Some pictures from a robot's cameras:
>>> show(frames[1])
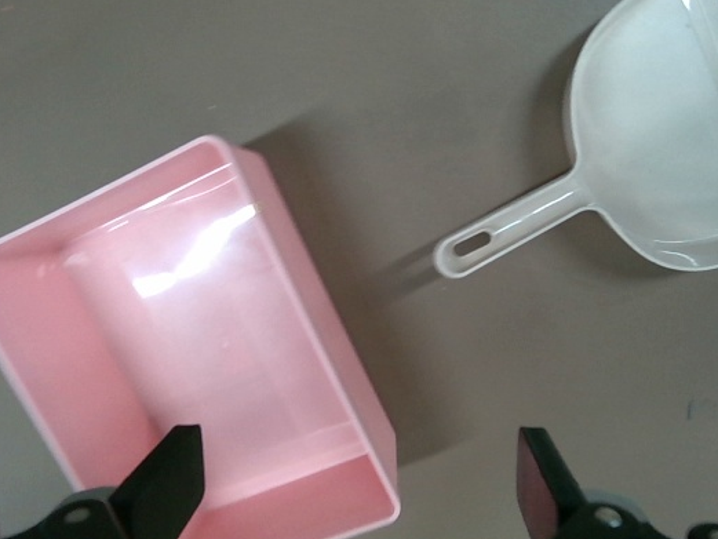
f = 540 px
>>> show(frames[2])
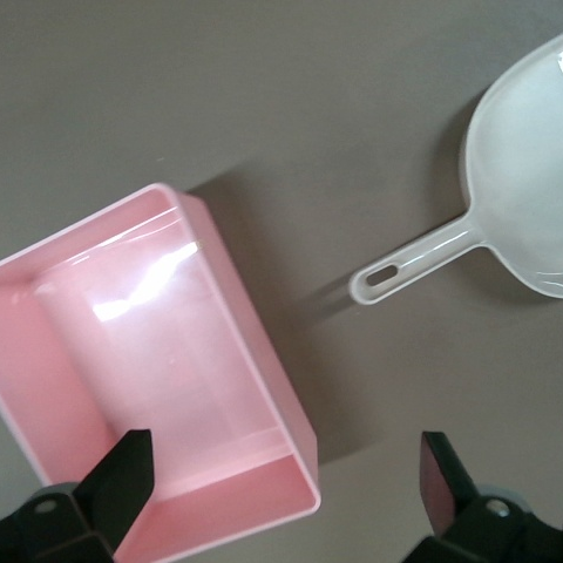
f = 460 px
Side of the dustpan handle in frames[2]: right.
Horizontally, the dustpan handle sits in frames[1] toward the right.
